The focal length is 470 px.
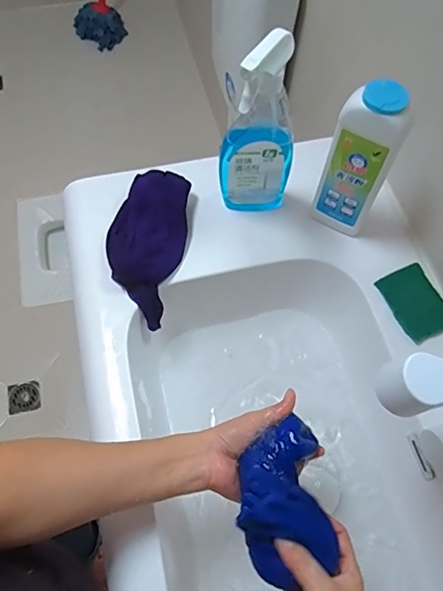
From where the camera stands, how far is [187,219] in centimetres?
68.2

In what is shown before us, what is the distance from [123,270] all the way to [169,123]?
5.596 feet

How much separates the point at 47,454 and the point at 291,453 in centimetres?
23.4

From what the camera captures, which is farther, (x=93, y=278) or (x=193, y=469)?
(x=93, y=278)

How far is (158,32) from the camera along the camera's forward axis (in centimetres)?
204.8

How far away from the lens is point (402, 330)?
614 mm

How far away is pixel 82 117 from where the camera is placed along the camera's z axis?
212.3 cm

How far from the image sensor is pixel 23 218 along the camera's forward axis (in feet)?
5.47

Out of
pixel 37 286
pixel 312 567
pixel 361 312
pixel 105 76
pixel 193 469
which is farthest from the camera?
pixel 105 76

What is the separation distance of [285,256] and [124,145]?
1720 mm

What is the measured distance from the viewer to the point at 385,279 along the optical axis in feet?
2.09

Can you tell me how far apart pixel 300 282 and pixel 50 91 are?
180.9 cm

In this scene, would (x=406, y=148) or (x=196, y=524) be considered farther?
(x=406, y=148)

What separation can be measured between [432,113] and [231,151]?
43.1 cm

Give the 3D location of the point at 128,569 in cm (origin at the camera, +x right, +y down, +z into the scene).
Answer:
(-9.7, 28.5, 49.1)

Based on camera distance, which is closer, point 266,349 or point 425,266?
point 425,266

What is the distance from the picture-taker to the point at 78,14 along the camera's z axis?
1999mm

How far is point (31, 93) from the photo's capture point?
2.04 metres

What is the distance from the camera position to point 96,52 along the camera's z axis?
2047mm

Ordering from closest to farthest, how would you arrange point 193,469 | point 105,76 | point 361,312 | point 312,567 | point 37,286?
point 312,567 < point 193,469 < point 361,312 < point 37,286 < point 105,76

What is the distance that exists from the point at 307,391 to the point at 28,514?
1.373 feet

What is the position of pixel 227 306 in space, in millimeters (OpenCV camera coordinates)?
(9, 18, 731)

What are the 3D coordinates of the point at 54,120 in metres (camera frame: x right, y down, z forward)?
(-0.744, -0.778, 2.098)
